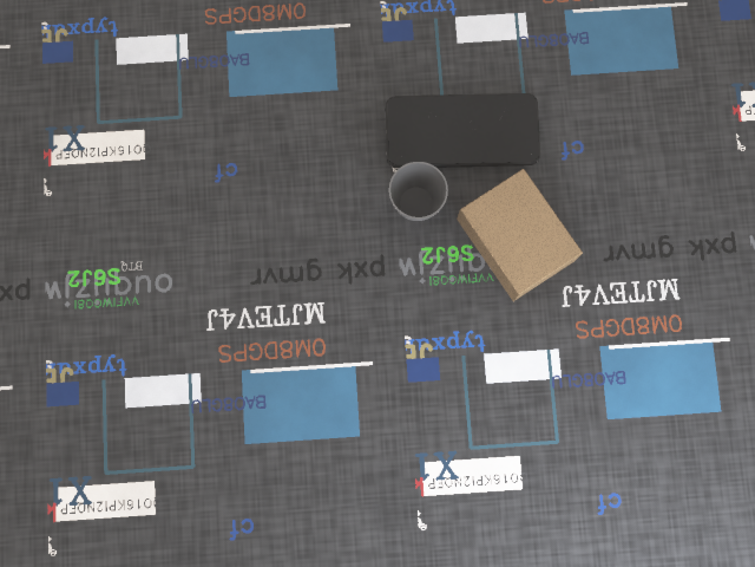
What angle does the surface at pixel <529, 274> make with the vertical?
90°

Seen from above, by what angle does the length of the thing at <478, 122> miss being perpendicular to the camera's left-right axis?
88°

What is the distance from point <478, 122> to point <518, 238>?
5 inches

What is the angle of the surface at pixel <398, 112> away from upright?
90°

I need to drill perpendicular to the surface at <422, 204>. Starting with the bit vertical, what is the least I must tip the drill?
0°

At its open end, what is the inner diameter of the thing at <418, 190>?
2 inches

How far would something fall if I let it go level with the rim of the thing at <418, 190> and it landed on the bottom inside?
2 inches

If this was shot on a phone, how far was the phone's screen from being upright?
80°

